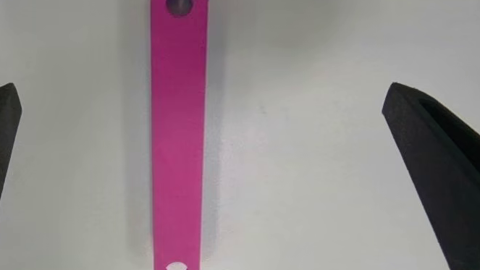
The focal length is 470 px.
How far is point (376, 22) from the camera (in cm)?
17.5
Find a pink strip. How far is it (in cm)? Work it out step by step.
Location: (177, 31)
Opposite edges: (152, 131), (203, 131)
Span in the image = 203 - 152 = 51 px
True span ≈ 1.9 cm
Distance from the camera = focal length · true span / span in the image = 470 · 1.9 / 51 = 17.5 cm
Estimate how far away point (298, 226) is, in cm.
20.9
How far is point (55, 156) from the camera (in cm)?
19.3
